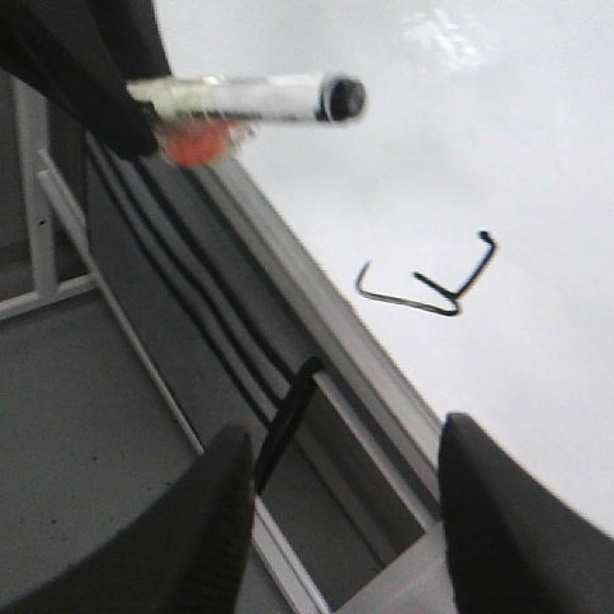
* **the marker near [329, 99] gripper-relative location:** 0.5 cm left; 6.0 cm up; 8.3 cm forward
